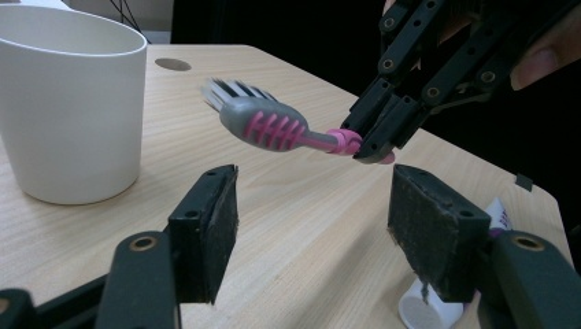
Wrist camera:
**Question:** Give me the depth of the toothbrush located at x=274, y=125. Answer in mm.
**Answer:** 80

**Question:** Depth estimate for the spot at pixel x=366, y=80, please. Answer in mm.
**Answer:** 1095

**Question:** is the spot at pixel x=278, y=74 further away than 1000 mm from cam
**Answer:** no

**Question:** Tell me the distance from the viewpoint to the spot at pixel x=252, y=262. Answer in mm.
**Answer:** 185

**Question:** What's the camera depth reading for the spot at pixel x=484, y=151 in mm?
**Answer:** 808

